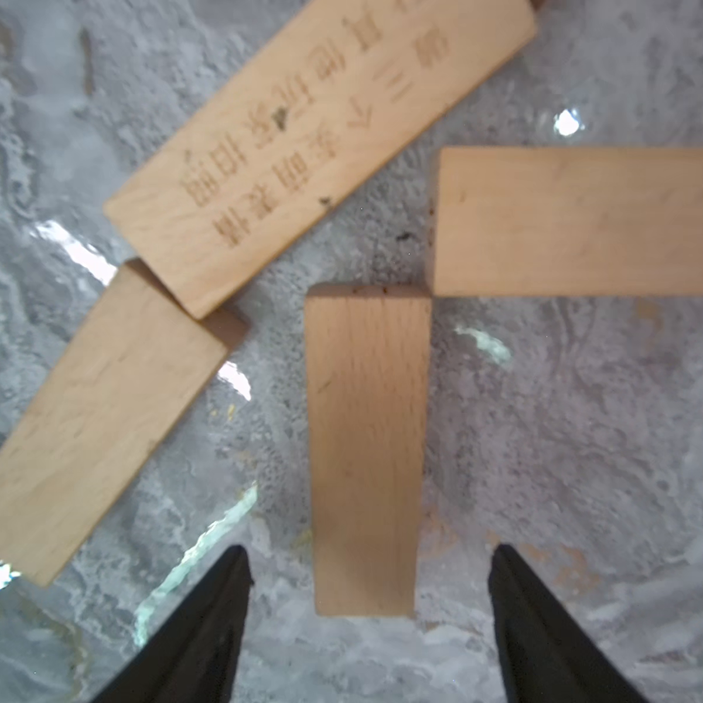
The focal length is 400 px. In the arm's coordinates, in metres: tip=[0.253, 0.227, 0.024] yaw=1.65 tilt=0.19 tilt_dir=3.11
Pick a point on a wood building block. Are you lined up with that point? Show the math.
Wood building block: at (549, 221)
Where the gripper would land: (367, 569)
Gap right in the image: about 0.032 m
Gap up in the image: about 0.076 m
Image right, in the arm's axes = (cos(yaw), sin(yaw)) = (cos(1.65), sin(1.65)) = (-0.079, 0.997)
Image up, in the arm's axes = (-sin(yaw), cos(yaw)) = (-0.997, -0.079)
Move = gap right * image right + gap up * image up = 0.032 * (-0.079, 0.997) + 0.076 * (-0.997, -0.079) = (-0.078, 0.026) m
Target = tip + move = (0.253, 0.227) + (-0.078, 0.026) = (0.175, 0.253) m
Distance to move = sqrt((-0.078)^2 + 0.026^2) = 0.082 m
Lined up (within 0.02 m)? 0.082 >= 0.02, so no
